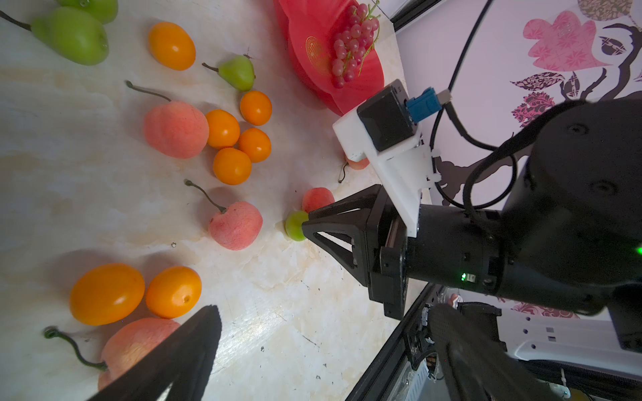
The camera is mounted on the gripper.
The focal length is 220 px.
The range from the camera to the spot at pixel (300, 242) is 0.27 metres.
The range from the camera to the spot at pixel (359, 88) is 0.41 metres.
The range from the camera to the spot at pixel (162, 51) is 0.18 metres.
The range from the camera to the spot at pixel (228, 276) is 0.20 metres.
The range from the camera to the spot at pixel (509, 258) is 0.14 metres.
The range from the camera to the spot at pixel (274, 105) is 0.28 metres.
